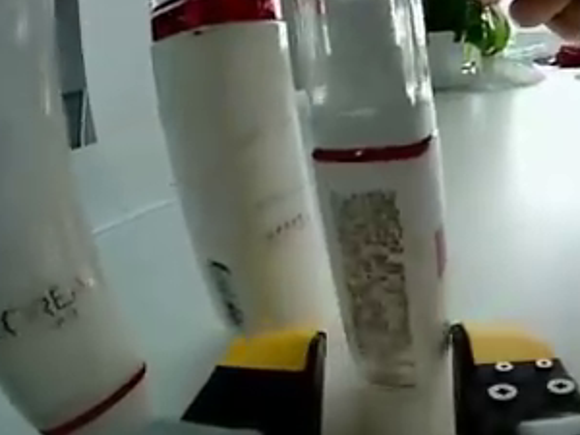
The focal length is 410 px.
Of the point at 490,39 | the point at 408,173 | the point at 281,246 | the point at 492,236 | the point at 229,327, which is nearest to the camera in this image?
the point at 408,173

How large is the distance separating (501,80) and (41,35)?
87.1 cm

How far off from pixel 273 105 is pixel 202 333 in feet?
0.338

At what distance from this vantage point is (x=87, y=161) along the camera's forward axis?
2.075ft

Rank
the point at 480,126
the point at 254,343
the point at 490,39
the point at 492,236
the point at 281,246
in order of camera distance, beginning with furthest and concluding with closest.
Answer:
1. the point at 490,39
2. the point at 480,126
3. the point at 492,236
4. the point at 281,246
5. the point at 254,343

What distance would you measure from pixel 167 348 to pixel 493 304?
13.5cm

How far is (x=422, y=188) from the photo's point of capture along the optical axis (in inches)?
3.26

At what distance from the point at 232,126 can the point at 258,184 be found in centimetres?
2.0

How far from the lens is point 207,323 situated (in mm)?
177

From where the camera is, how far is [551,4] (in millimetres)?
135

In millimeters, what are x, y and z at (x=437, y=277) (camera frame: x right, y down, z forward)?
(36, 16, 96)

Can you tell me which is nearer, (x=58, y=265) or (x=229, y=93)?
(x=58, y=265)

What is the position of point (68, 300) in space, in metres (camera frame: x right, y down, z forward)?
(-0.053, 0.022, 0.086)

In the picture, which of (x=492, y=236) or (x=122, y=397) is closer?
(x=122, y=397)

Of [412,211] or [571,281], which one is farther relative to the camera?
[571,281]

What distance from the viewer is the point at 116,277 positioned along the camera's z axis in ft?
0.757

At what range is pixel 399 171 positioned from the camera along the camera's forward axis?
8.1 cm

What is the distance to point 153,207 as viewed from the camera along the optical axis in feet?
1.136

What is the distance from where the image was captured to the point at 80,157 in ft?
2.223

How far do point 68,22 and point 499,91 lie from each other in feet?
8.802

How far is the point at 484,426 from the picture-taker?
0.064 m

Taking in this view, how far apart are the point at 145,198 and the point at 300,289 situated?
0.277 m

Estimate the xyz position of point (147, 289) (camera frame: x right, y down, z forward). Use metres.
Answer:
(-0.078, 0.041, 0.213)
